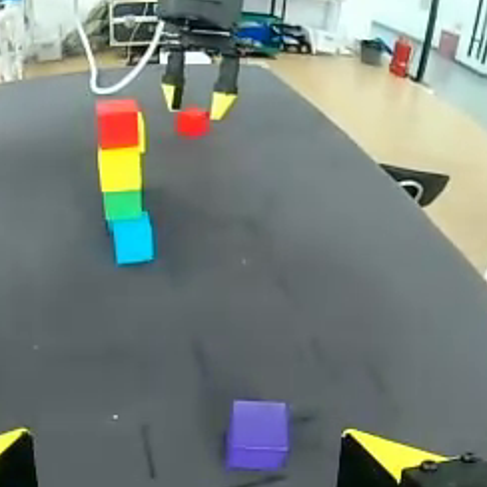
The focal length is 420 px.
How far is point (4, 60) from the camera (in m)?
2.476
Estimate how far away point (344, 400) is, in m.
0.258
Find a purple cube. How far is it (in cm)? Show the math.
Position in the image: (260, 434)
Endpoints: (226, 433), (290, 438)
Size in the image = sqrt((290 - 226)^2 + (438 - 433)^2) = 64 px
Real size ≈ 3.3 cm
Distance = focal length * real size / size in the image = 420 * 3.3 / 64 = 21.7 cm
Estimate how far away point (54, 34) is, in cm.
331.7
